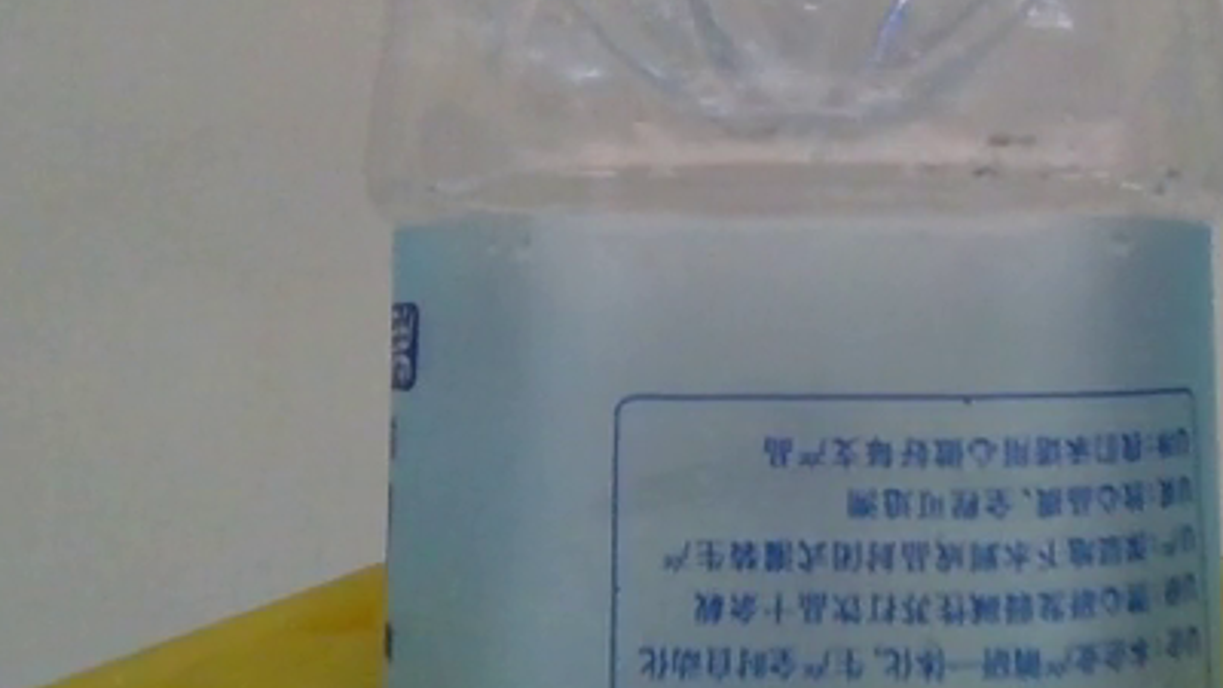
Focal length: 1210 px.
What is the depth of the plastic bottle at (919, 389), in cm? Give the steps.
Physical size ≈ 4.6 cm
Opposite edges: (392, 389), (1215, 389)
Size in the image = 1215 − 392 = 823 px
Depth = focal length × physical size ÷ size in the image = 1210 × 4.6 ÷ 823 = 6.8 cm
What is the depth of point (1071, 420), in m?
0.062
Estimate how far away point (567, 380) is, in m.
0.062
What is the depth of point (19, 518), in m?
0.182
